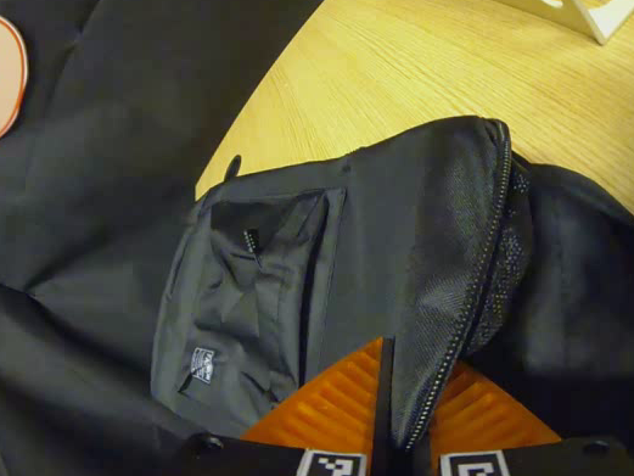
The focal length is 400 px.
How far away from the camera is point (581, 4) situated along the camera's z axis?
5.24 inches

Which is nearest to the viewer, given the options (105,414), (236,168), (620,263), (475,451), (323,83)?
(475,451)

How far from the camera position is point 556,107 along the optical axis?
0.603 ft

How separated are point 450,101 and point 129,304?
957 mm

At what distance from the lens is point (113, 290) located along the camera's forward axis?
895mm

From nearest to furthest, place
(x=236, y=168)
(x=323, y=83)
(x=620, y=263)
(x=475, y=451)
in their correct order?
(x=475, y=451)
(x=620, y=263)
(x=323, y=83)
(x=236, y=168)

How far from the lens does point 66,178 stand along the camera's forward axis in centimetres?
66.1

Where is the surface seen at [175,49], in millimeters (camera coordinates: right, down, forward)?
(-247, -335, 541)

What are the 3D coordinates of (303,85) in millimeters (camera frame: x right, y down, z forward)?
(-24, -224, 476)

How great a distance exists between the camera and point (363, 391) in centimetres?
10.4

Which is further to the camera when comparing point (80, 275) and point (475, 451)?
point (80, 275)

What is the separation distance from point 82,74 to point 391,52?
517 mm

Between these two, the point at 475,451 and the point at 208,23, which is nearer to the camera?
the point at 475,451

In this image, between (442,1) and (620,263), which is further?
(442,1)

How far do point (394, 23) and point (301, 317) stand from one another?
0.335 metres

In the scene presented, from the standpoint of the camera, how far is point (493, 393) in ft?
0.315

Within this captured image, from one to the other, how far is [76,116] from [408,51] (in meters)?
0.585

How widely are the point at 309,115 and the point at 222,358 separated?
311 millimetres

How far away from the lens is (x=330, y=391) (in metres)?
0.105

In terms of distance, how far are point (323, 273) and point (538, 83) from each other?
0.682ft

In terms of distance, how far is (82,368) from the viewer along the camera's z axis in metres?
0.768

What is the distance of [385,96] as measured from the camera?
323mm

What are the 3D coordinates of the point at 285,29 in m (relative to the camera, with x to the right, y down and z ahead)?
(-0.069, -0.392, 0.571)
